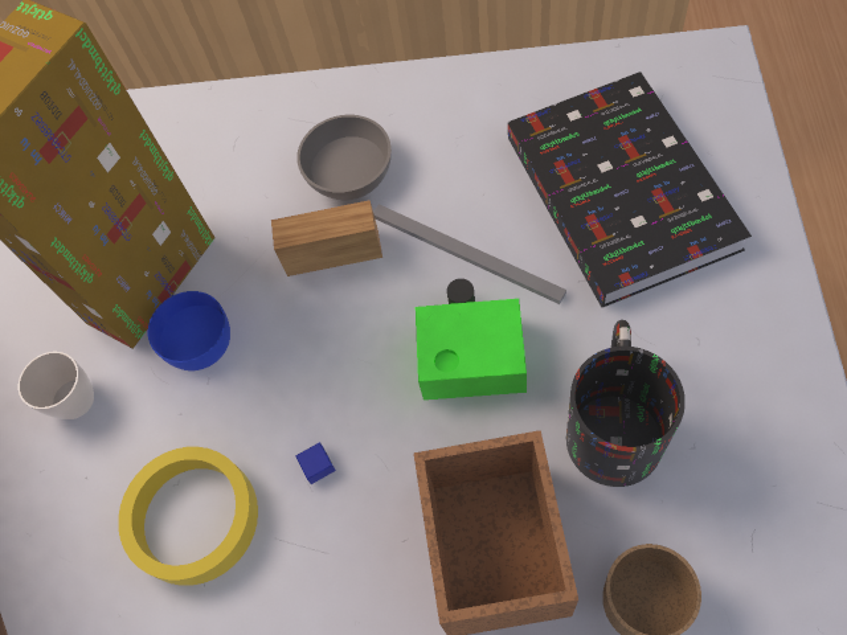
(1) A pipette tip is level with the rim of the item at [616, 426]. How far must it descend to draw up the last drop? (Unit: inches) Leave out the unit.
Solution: 3
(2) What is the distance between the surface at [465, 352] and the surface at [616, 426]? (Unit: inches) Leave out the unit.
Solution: 5
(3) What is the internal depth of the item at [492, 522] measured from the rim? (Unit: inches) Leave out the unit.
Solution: 3
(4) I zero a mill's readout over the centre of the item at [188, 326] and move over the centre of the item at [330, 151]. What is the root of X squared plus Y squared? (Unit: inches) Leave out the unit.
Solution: 8
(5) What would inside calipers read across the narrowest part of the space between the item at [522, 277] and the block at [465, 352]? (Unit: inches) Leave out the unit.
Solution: 1
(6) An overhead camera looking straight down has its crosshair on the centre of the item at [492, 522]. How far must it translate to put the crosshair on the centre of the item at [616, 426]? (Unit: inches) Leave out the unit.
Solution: 5
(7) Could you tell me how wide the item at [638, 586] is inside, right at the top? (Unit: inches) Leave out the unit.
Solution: 2
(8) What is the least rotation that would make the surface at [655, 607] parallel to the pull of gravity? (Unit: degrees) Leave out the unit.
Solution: 90
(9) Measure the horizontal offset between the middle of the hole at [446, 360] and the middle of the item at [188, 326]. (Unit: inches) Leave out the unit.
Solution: 8
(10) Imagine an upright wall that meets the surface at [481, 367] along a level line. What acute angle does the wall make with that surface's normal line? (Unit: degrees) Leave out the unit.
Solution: 0
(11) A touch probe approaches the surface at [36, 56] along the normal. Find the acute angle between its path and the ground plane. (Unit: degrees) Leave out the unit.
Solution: 90
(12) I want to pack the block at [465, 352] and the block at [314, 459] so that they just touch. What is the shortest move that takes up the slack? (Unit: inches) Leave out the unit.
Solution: 3
